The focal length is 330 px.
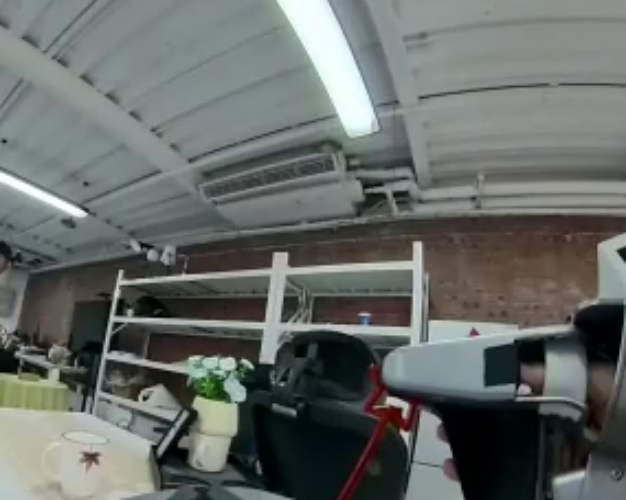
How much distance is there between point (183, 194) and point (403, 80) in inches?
95.72

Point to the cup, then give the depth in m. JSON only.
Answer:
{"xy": [77, 463], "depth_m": 0.324}

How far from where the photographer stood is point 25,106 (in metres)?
2.057

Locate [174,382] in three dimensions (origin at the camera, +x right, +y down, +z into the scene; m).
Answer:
(-1.342, 1.320, 2.924)

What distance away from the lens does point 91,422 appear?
780mm

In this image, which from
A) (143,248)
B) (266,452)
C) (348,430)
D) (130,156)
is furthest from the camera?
(143,248)

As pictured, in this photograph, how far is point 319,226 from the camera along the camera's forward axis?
3.216 metres

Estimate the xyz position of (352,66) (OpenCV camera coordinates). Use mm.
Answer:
(224, -884, 1642)

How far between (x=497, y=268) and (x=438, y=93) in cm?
132.7

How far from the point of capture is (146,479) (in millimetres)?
463

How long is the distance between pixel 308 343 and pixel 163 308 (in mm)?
2959

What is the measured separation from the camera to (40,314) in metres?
4.076

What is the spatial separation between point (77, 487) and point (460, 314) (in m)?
2.711

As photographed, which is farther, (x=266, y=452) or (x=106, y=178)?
(x=106, y=178)

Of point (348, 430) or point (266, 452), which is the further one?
point (266, 452)

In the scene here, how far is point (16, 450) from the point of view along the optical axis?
382 millimetres

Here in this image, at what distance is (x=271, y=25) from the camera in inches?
72.10

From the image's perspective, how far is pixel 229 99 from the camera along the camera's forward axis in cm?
234.2
